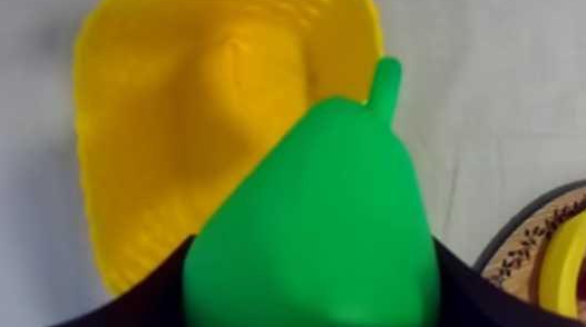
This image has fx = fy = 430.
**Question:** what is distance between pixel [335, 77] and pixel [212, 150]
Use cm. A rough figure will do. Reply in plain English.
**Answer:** The distance from pixel [335, 77] to pixel [212, 150] is 12 cm.

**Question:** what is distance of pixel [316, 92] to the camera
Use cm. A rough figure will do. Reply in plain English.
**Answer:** The estimated depth of pixel [316, 92] from the camera is 35 cm.

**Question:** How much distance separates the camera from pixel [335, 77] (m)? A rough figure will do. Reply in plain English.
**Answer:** Measured from the camera, pixel [335, 77] is 0.31 m away.

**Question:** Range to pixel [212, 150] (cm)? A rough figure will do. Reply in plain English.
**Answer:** Pixel [212, 150] sits 35 cm from the camera.

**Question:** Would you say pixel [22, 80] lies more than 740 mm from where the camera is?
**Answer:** no

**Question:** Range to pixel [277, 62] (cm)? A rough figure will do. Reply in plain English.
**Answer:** Pixel [277, 62] appears at a camera distance of 34 cm.

